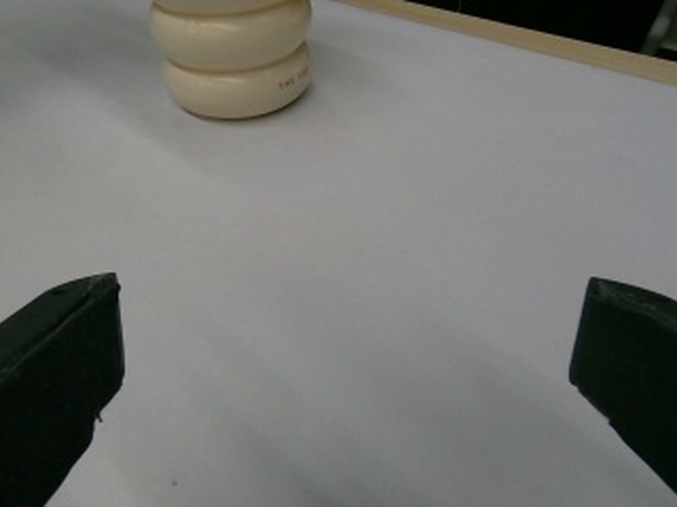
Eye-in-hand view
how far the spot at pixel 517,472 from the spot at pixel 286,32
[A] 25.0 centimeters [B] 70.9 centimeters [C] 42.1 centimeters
A
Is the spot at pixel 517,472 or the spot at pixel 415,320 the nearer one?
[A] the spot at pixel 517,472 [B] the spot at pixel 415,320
A
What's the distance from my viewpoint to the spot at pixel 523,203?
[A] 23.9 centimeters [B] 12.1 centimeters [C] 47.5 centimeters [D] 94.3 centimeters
A
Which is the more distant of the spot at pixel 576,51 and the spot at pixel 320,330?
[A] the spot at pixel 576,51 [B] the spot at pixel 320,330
A
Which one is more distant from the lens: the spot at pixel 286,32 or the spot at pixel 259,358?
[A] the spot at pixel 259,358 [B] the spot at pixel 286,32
B
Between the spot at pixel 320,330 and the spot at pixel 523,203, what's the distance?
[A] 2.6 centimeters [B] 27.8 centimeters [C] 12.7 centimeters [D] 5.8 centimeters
C
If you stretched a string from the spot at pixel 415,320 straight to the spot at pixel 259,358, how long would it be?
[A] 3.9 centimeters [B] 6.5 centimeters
B
